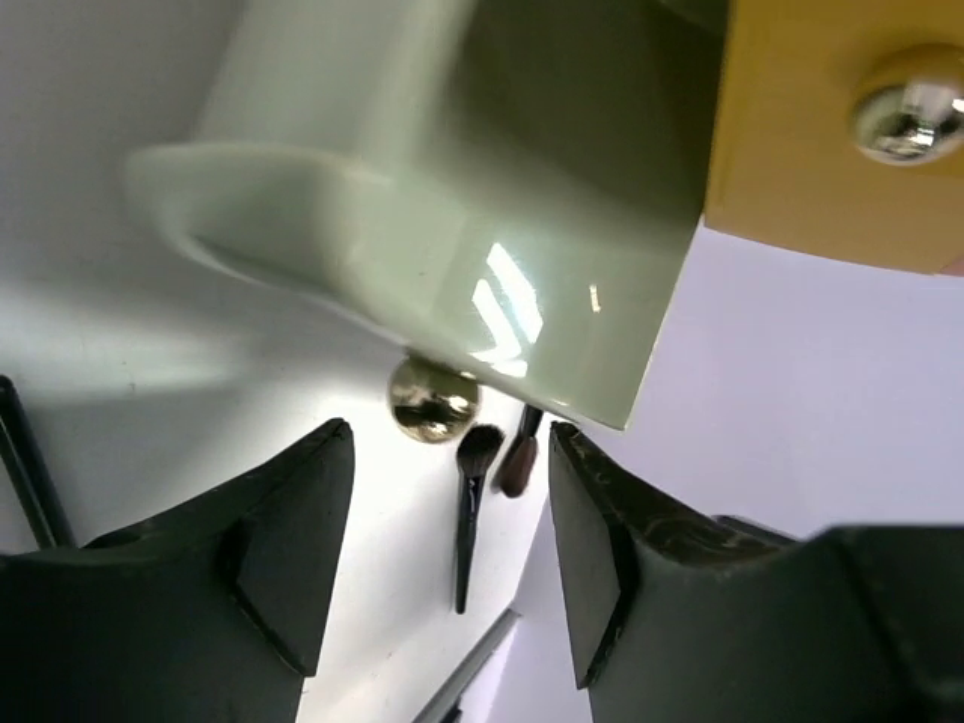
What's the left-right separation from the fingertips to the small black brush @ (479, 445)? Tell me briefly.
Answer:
0.010 m to the right, more or less.
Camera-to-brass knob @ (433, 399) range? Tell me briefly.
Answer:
Around 0.140 m.
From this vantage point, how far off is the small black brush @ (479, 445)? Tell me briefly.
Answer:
Depth: 0.357 m.
